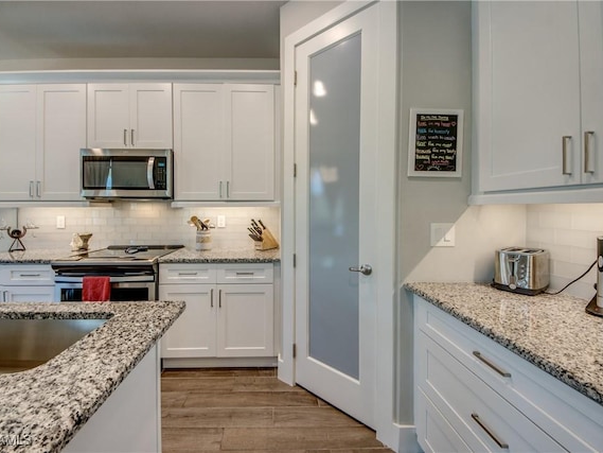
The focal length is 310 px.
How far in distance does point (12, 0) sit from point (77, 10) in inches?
17.9

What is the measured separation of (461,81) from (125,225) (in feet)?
9.97

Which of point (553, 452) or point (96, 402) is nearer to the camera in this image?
point (96, 402)

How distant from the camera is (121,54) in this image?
3.11 m

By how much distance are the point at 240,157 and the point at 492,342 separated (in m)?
2.34

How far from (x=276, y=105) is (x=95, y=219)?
2.09 metres

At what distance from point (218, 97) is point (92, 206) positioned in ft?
5.13

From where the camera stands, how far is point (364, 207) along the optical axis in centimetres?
181

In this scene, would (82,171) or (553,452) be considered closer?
(553,452)

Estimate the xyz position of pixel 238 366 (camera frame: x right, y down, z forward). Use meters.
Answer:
(-0.53, 1.18, 2.61)

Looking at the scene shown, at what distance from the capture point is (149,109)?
9.06 feet

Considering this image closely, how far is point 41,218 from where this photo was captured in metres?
3.04

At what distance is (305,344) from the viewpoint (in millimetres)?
2208

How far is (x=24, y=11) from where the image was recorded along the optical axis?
2509 mm

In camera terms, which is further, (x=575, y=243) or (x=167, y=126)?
(x=167, y=126)

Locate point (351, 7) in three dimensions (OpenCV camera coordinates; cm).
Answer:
(29, -128, 183)

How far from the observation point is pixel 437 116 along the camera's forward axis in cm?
162

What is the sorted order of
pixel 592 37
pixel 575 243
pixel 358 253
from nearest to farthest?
1. pixel 592 37
2. pixel 575 243
3. pixel 358 253

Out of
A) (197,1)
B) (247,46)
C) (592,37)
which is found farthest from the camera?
(247,46)

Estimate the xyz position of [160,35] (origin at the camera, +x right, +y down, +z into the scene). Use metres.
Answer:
(-1.28, -1.72, 2.79)

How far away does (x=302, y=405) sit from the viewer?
81.7 inches

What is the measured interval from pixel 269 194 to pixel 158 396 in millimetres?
2021

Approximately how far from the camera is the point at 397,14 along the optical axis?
161 centimetres
